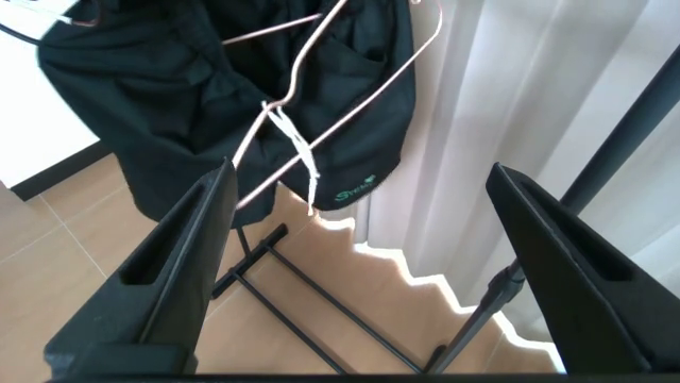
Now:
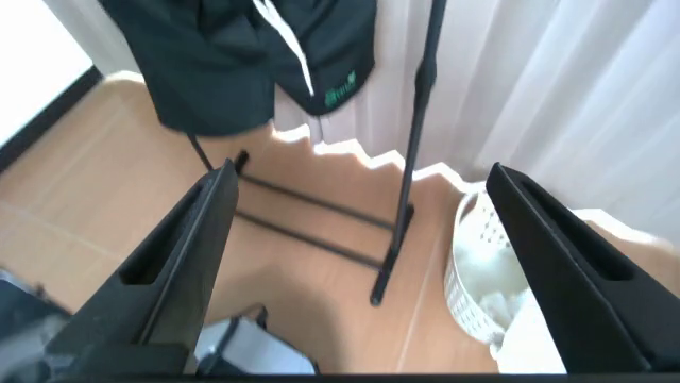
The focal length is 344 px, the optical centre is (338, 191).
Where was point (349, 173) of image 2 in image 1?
[384, 285]
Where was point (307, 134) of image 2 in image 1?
[351, 227]
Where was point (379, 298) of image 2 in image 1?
out of view
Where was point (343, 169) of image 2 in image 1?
[379, 278]
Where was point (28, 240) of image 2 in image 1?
[57, 253]
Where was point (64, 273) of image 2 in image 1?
[73, 300]
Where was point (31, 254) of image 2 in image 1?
[54, 269]
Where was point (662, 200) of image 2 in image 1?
out of view
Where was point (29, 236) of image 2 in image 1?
[60, 249]
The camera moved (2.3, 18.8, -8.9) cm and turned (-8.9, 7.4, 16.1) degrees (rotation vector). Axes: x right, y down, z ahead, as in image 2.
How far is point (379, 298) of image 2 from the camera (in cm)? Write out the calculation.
Same point in image 1: out of view, so can't triangulate
Depth by eye ≈ 117.3 cm
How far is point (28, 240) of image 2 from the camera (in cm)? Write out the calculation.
Same point in image 1: (57, 253)
Lens distortion: too large to triangulate
Depth by eye ≈ 138.5 cm
